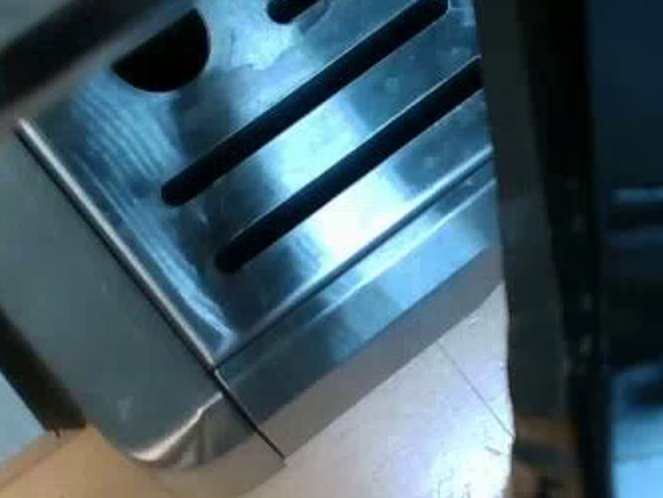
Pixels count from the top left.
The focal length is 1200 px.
Ranking the point at (321,156) and the point at (502,423) by distance from the camera, which comes out farther?

The point at (502,423).

Measure the straight-line distance from the point at (309,244) to the slotted drip tray at (321,90).

29 millimetres.

So how far away from us is the slotted drip tray at (321,90) in this picture?

232 millimetres.

depth from camera for the point at (299,92)

231 millimetres.

Depth estimate for the point at (227,461), please.

241 millimetres.

how far between the point at (299,92) and the point at (321,156)

13 millimetres.

How much is the distance from the point at (257,112) to the point at (227,461)?

69 millimetres.

